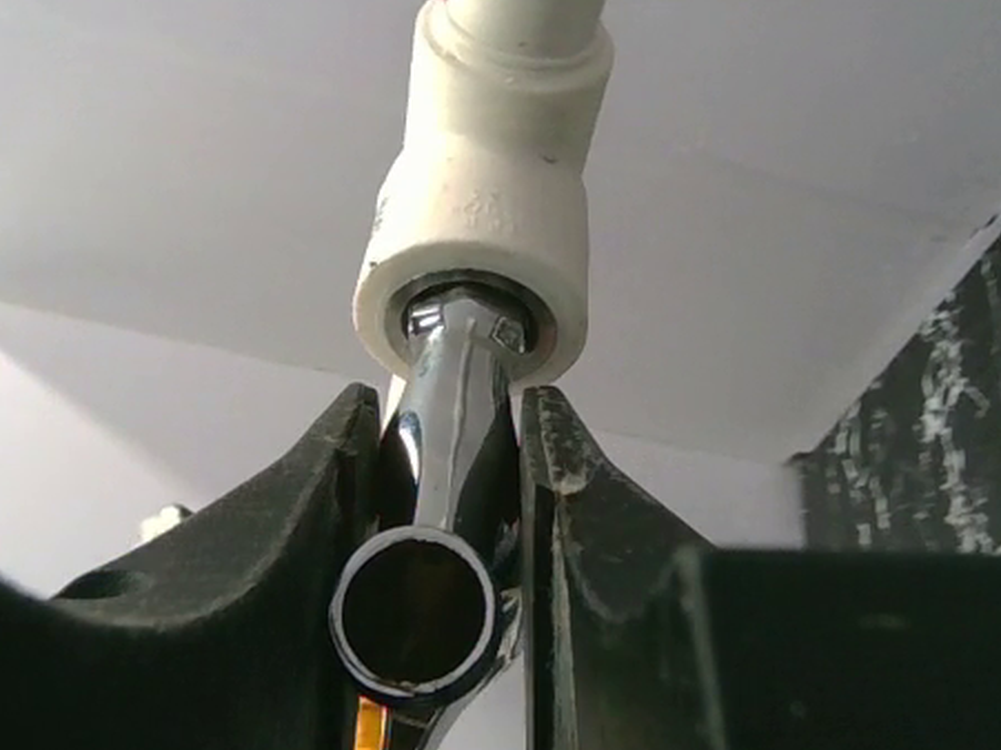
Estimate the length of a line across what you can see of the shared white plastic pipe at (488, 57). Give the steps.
Actual size ≈ 3.1 cm
Endpoints: (416, 47), (607, 76)
Size in the image = √((607 - 416)² + (76 - 47)²) = 193 px
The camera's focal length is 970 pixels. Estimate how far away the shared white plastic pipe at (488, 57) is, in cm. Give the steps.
Depth = focal length · actual size / size in the image = 970 · 3.1 / 193 = 15.6 cm
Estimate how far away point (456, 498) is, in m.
0.123
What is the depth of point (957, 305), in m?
0.747
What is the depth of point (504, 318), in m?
0.149
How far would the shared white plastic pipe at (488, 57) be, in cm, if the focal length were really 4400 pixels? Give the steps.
Depth = focal length · actual size / size in the image = 4400 · 3.1 / 193 = 70.7 cm
